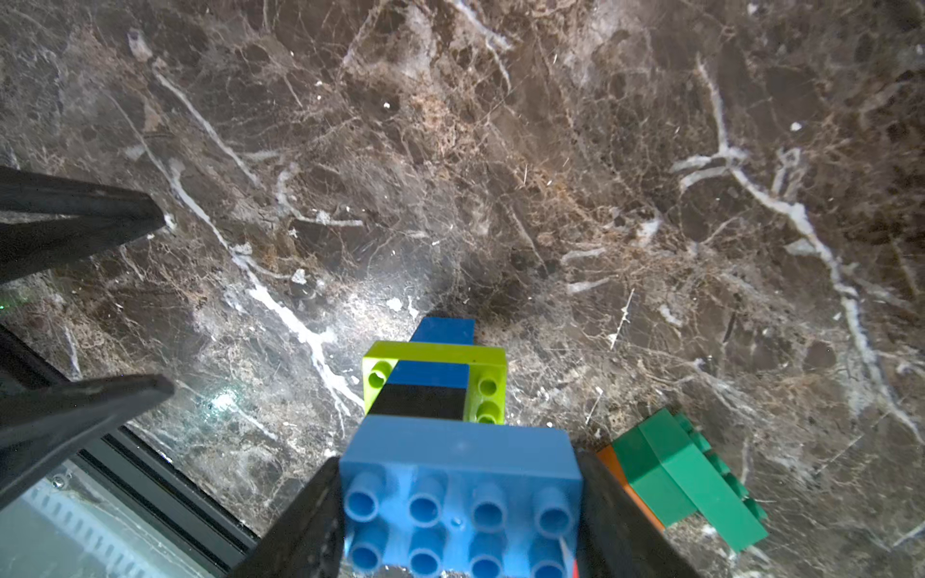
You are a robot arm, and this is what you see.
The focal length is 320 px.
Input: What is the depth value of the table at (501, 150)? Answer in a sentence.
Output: The distance from the camera to the table at (501, 150) is 17.5 cm.
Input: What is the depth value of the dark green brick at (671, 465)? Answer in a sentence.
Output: The distance from the camera to the dark green brick at (671, 465) is 16.6 cm.
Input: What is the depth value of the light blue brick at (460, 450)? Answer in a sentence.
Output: The distance from the camera to the light blue brick at (460, 450) is 9.0 cm.
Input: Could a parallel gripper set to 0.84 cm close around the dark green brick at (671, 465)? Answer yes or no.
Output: No
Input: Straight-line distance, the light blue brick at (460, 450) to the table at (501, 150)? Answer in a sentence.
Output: Measured point to point, the light blue brick at (460, 450) and the table at (501, 150) are 14.2 cm apart.
